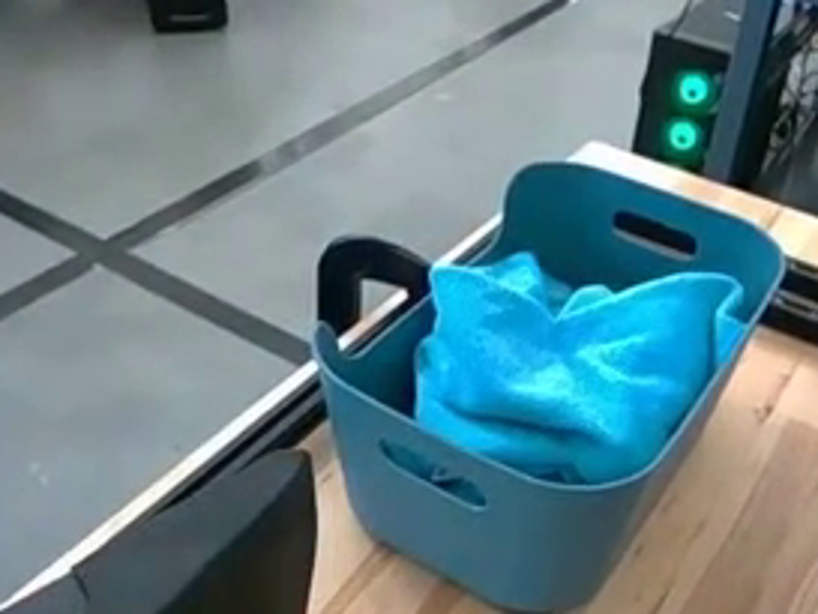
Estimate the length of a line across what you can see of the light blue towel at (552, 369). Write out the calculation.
Actual span ≈ 16.4 cm
Edge pixels: (417, 356), (706, 384)
Span in the image = √((706 − 417)² + (384 − 356)²) = 290 px
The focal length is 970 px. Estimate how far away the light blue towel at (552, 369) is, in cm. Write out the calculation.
Distance = focal length × actual span / span in the image = 970 × 16.4 / 290 = 54.9 cm
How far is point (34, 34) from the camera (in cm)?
315.6
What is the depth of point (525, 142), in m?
2.860
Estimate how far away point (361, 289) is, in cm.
70.6
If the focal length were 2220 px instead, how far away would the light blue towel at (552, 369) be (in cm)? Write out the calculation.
Distance = focal length × actual span / span in the image = 2220 × 16.4 / 290 = 125.5 cm
